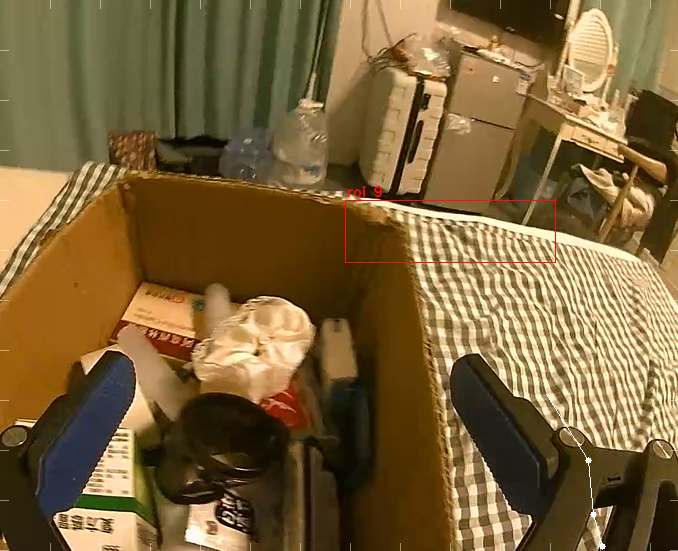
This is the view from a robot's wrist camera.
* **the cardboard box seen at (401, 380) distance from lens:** 20.9cm
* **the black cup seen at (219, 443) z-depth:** 19.3cm
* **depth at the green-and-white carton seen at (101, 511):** 14.3cm
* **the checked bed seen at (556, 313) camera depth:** 46.0cm
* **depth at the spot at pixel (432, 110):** 155.0cm
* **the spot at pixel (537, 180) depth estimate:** 182.8cm
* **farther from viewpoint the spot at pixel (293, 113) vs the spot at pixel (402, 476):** the spot at pixel (293, 113)
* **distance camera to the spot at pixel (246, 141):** 159.9cm
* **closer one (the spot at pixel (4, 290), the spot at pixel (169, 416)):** the spot at pixel (169, 416)
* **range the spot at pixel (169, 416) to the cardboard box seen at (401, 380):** 14.3cm
